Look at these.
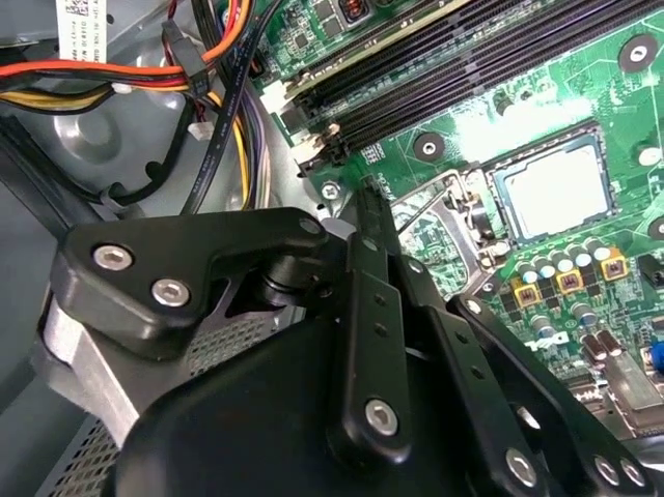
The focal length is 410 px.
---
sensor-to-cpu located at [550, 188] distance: 16.1 centimeters
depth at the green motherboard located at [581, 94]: 14.8 centimeters
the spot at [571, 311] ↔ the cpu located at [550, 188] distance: 7.3 centimeters
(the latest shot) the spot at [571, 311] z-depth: 19.8 centimeters
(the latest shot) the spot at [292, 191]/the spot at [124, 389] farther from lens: the spot at [292, 191]
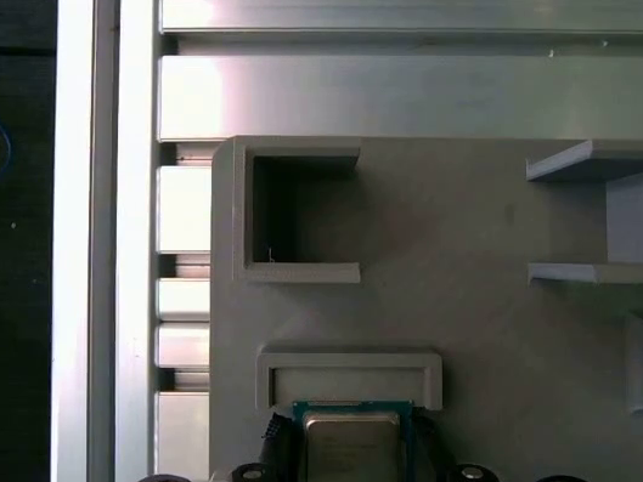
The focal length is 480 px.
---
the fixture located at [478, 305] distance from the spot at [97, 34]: 16.4 centimeters
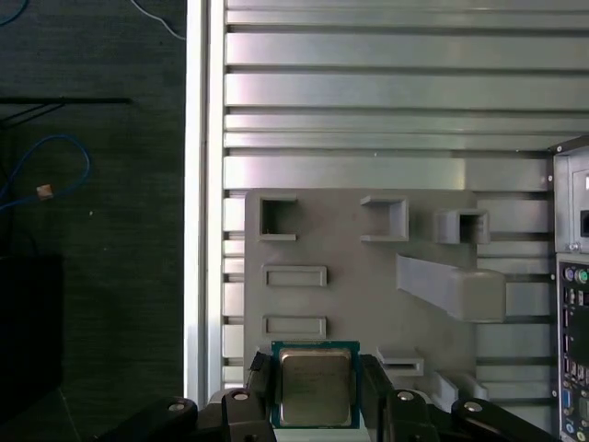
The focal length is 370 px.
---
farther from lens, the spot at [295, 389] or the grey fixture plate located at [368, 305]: the grey fixture plate located at [368, 305]
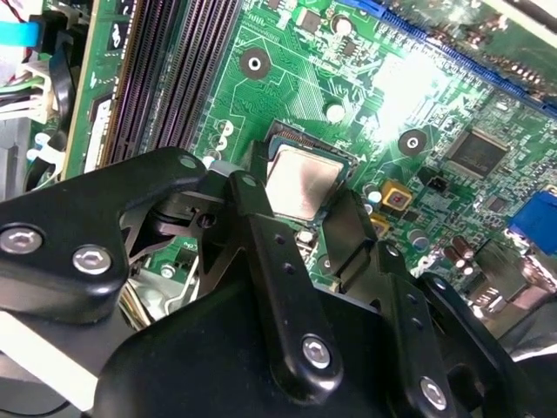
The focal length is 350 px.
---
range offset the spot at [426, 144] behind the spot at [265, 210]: 4.9 centimeters
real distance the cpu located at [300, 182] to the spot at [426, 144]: 5.8 centimeters
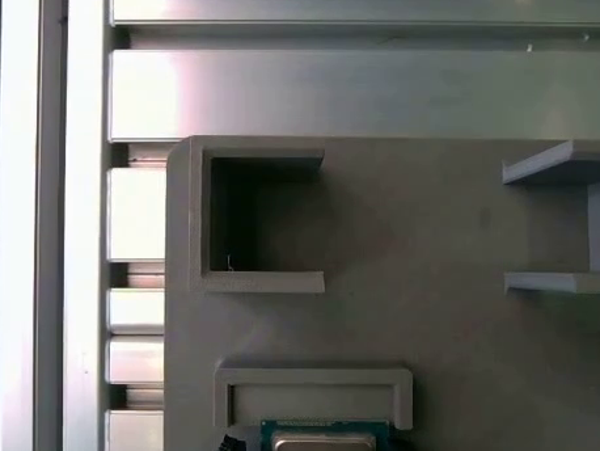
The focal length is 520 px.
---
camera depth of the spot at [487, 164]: 16.8 centimeters
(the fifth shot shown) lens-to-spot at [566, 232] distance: 16.7 centimeters
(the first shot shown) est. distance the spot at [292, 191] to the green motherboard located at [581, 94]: 12.0 centimeters
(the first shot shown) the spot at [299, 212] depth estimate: 11.9 centimeters
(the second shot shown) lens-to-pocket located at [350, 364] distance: 15.1 centimeters
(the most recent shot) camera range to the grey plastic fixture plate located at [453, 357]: 16.3 centimeters
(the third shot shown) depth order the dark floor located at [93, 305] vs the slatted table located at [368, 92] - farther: the dark floor
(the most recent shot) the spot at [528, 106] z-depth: 17.6 centimeters
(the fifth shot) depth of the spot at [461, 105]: 17.5 centimeters
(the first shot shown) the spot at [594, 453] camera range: 8.2 centimeters
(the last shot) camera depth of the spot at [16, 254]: 16.7 centimeters
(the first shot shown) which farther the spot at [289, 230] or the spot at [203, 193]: the spot at [203, 193]
